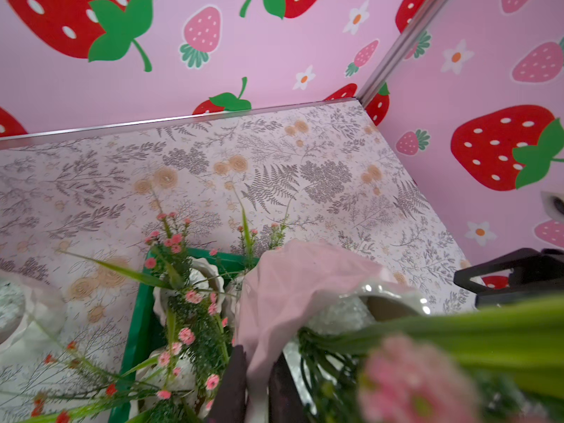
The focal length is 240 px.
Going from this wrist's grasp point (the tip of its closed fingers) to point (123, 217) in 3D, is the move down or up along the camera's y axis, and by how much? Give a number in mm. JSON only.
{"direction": "up", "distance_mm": 44}

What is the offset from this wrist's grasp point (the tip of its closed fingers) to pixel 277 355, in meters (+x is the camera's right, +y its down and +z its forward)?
(0.007, -0.008, -0.014)

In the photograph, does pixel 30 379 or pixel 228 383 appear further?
pixel 30 379

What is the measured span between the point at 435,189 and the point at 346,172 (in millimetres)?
303

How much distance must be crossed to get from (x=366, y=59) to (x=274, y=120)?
32.1cm

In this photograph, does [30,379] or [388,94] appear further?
[388,94]

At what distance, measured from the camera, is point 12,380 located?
0.774 feet

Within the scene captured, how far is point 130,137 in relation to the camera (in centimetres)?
41.6

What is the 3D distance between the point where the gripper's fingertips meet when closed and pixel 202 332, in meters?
0.148

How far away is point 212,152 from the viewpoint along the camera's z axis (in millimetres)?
467

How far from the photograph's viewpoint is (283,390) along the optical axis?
68 millimetres

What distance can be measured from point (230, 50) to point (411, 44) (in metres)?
0.512

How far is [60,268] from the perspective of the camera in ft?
0.969

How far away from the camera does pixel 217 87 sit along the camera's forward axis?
491mm

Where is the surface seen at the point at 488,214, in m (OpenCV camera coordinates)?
(0.500, 0.009, 0.630)

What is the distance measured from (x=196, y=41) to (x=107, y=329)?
0.439m

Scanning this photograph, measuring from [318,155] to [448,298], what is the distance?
40.7 cm

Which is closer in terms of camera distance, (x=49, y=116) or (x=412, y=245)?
(x=49, y=116)

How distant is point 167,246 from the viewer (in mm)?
229

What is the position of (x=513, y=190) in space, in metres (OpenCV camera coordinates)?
(0.516, -0.043, 0.586)

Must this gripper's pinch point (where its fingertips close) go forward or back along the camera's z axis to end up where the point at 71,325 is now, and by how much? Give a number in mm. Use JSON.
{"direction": "forward", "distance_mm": 183}

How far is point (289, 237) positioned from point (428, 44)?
0.605 meters

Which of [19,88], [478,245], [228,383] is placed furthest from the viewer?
[478,245]

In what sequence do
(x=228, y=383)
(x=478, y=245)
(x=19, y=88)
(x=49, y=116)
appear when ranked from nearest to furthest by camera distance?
(x=228, y=383), (x=19, y=88), (x=49, y=116), (x=478, y=245)

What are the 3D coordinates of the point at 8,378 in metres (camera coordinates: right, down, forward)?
(-0.315, 0.179, 0.235)

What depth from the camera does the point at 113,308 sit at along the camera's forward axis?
301mm

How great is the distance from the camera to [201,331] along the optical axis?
215 millimetres
